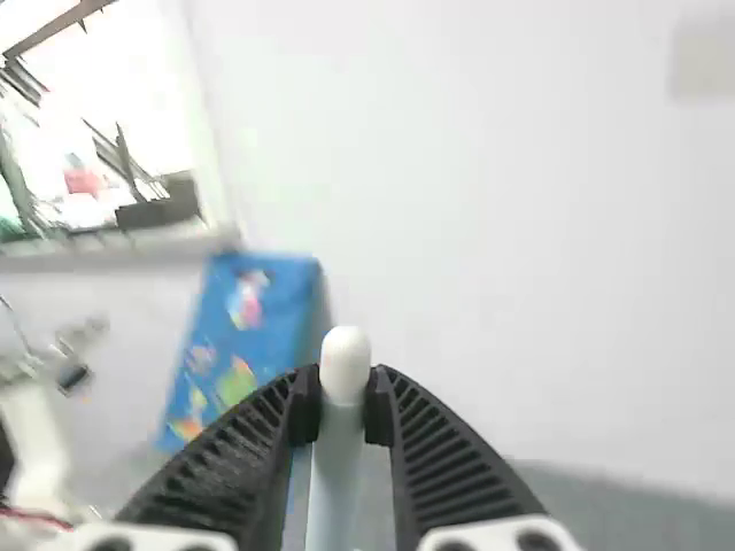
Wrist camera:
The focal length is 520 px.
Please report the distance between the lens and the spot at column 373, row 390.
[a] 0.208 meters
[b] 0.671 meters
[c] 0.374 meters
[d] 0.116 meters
[d]
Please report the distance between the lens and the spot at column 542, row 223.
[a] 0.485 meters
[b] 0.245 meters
[a]
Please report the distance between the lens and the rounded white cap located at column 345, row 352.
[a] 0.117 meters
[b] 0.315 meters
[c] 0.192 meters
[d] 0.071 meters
[a]
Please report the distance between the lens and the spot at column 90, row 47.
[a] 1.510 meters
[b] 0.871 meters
[b]
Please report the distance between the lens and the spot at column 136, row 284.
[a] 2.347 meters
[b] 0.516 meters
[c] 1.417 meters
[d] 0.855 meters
[d]
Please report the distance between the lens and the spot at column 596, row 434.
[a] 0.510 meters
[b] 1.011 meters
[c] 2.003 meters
[a]
